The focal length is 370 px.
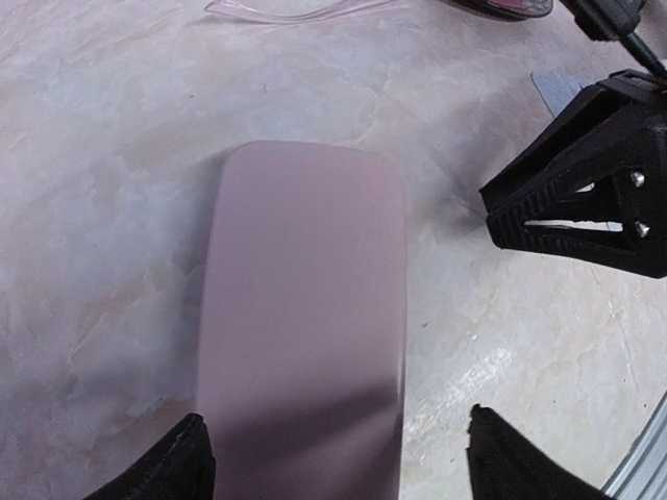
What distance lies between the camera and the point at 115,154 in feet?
0.488

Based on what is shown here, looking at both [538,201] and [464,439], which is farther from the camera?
[464,439]

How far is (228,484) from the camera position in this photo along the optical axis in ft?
0.319

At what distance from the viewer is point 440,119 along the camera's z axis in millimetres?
187

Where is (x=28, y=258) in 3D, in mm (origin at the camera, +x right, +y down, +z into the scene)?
(-141, 4, 129)

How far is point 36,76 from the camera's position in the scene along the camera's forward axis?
0.150 meters

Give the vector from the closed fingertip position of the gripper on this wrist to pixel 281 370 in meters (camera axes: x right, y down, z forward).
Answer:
(-0.018, -0.014, 0.015)

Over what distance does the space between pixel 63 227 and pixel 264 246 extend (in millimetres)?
101

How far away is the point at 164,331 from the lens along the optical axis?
135 mm

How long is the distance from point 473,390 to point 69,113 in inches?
9.62

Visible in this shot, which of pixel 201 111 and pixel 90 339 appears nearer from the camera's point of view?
pixel 90 339

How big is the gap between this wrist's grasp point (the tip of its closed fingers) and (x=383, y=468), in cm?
2.8

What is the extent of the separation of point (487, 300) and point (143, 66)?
0.706ft

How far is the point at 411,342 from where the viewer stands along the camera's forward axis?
0.153 meters

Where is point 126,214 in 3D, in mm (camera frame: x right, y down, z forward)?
(-91, -16, 143)

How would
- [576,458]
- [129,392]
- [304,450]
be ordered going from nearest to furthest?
[304,450] < [129,392] < [576,458]

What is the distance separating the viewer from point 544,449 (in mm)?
151

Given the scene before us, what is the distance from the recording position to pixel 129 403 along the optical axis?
0.124m

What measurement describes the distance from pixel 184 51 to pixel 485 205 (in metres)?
0.178

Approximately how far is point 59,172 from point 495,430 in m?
0.201

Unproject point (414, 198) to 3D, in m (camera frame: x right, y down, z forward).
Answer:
(0.038, -0.025, 0.171)

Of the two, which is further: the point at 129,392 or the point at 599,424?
the point at 599,424

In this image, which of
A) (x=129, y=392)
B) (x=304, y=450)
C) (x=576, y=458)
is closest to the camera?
(x=304, y=450)

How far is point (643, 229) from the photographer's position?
0.332 feet

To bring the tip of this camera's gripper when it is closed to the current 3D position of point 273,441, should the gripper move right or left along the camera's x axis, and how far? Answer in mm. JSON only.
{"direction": "left", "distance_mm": 20}

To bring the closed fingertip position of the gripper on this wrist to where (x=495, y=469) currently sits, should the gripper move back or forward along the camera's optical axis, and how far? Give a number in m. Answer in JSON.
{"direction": "back", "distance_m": 0.019}

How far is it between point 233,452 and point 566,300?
0.179 m
